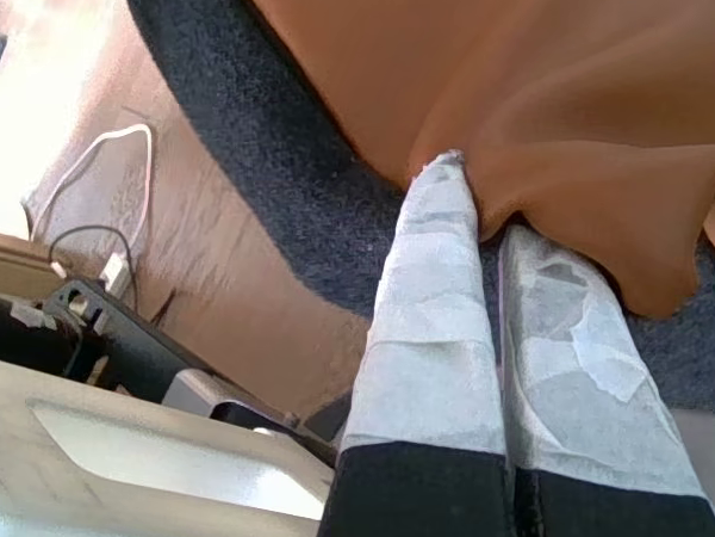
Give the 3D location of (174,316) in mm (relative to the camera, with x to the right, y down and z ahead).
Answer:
(-311, 82, 1354)

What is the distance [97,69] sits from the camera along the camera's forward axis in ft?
5.96

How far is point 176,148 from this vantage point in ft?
4.88

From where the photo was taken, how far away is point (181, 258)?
1.38m

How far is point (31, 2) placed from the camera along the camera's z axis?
221.3cm

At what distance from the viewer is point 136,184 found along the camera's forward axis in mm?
1559

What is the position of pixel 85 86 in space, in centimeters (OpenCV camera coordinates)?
(-63.6, -42.8, 183.3)

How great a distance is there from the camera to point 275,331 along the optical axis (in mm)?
1166

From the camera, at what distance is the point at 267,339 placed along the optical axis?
117.2 cm

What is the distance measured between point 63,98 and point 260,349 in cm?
106.1

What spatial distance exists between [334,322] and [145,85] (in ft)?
2.70

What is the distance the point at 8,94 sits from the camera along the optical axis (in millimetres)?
2147

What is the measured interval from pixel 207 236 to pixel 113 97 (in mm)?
570

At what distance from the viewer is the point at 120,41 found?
1764mm

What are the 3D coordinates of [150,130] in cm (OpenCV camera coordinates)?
(-41.3, -27.9, 157.0)
